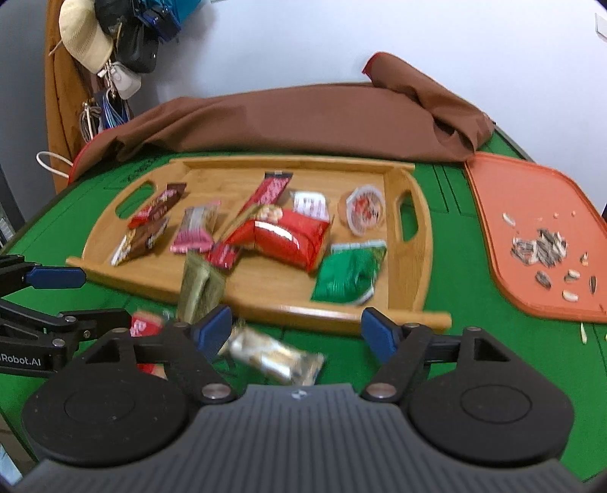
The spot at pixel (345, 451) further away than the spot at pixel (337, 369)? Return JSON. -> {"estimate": false}
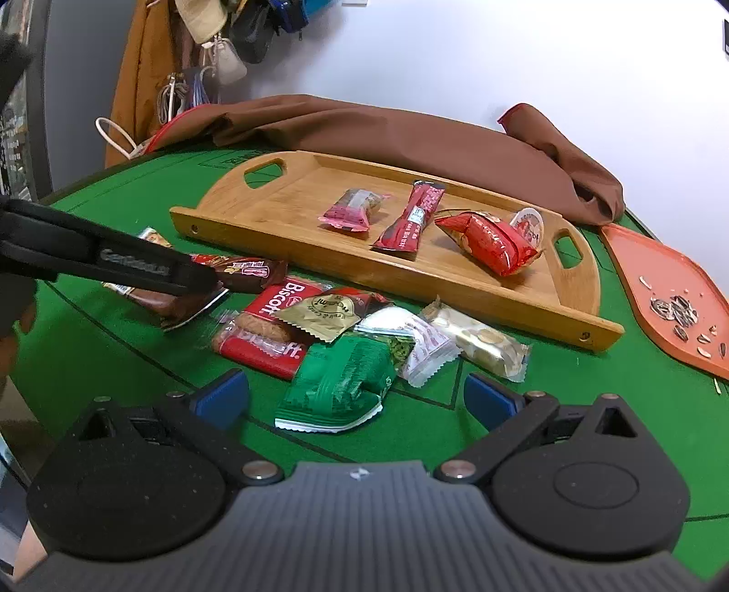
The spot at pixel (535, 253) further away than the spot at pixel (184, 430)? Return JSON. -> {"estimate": true}
